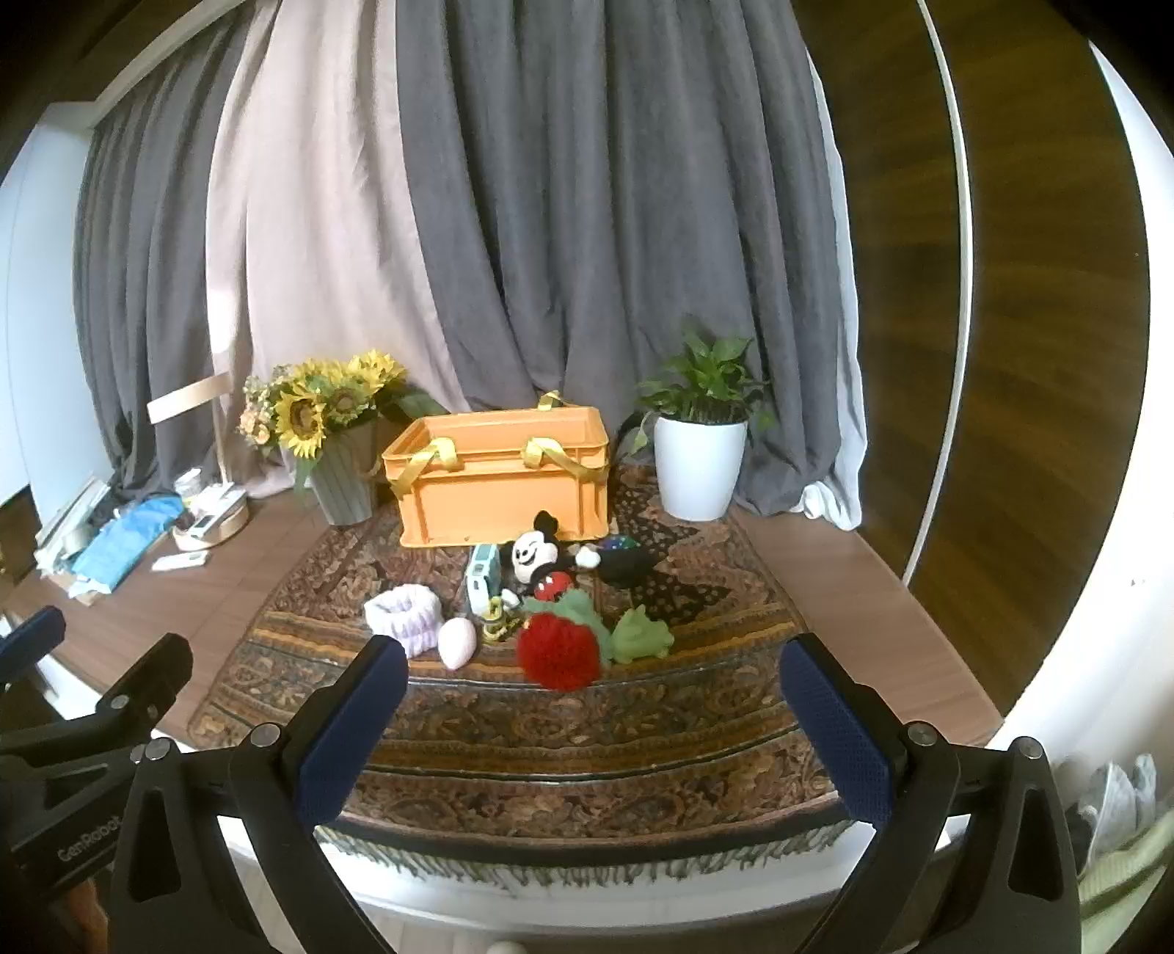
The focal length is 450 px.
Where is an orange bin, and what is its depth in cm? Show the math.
Pixel: (470, 478)
Endpoints: (389, 481), (607, 471)
Size in pixels = sqrt((607 - 389)^2 + (481 - 471)^2) = 218 px
Physical size ≈ 28.1 cm
Depth = focal length * physical size / size in pixels = 450 * 28.1 / 218 = 58.0 cm
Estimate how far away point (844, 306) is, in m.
0.56
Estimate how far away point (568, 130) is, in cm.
54.8
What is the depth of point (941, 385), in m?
0.41
